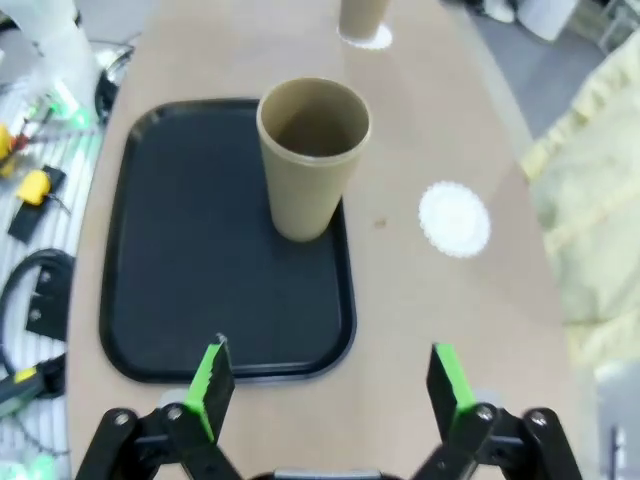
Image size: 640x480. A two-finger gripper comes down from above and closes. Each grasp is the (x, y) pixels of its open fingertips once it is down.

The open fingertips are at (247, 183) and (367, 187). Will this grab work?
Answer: No

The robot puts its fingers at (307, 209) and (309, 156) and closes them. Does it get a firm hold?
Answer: Yes

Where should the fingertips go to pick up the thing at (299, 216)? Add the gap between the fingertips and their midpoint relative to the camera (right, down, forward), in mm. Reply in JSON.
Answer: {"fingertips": [[251, 159], [367, 170]], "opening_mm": 90, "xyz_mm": [-9, -68, 273]}

